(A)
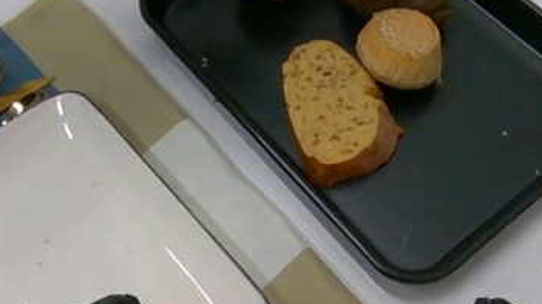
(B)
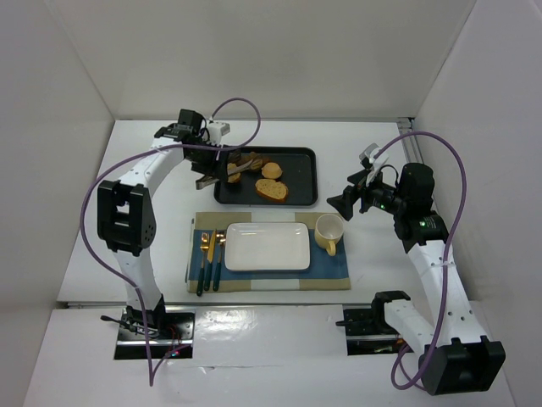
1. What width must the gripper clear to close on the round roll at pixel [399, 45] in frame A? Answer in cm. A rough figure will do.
6
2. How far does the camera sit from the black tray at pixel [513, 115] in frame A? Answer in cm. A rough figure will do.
45
